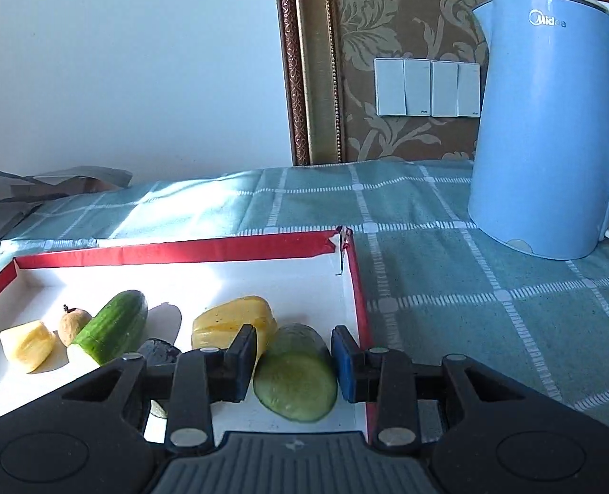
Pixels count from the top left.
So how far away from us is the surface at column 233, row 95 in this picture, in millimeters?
555 millimeters
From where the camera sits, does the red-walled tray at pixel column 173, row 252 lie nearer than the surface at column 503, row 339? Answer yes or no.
no
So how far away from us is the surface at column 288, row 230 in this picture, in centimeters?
32.5 centimeters
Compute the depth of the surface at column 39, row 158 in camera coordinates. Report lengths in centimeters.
60.3 centimeters
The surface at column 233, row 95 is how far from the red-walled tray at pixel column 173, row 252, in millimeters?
393 millimeters
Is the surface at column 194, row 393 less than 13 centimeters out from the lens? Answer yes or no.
yes
